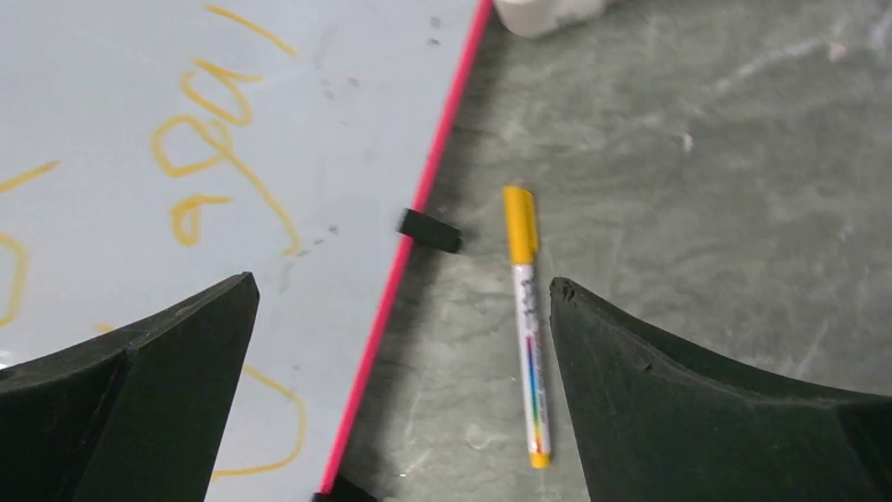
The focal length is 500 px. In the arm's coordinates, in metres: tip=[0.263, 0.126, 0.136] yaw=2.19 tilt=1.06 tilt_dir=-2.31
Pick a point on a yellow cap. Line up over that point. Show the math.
Yellow cap: at (519, 202)
Spot straight below the gripper: (496, 292)
Error right in the picture: about 0.015 m
Error up in the picture: about 0.046 m
Picture right, in the arm's axes = (cos(yaw), sin(yaw)) = (cos(2.19), sin(2.19)) = (-0.580, 0.814)
Picture up, in the arm's axes = (-sin(yaw), cos(yaw)) = (-0.814, -0.580)
Move = error right * picture right + error up * picture up = 0.015 * (-0.580, 0.814) + 0.046 * (-0.814, -0.580) = (-0.046, -0.014) m
New position = tip + move = (0.263, 0.126) + (-0.046, -0.014) = (0.217, 0.112) m
Distance to move = sqrt((-0.046)^2 + (-0.014)^2) = 0.048 m
Already lined up (within 0.02 m)? 0.048 >= 0.02, so no
